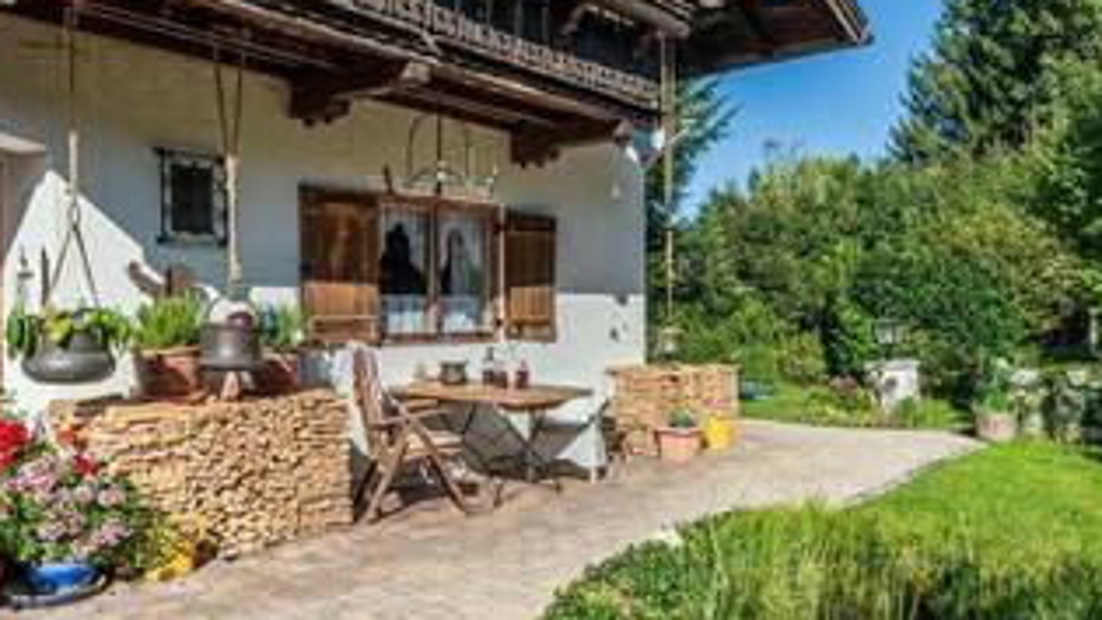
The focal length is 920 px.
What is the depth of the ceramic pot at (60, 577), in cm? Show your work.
Endpoints: (24, 581), (97, 575)
Real span ≈ 37.3 cm
Span in pixels = √((97 − 24)² + (581 − 575)²) = 73 px
Depth = focal length × real span / span in pixels = 920 × 37.3 / 73 = 470.1 cm
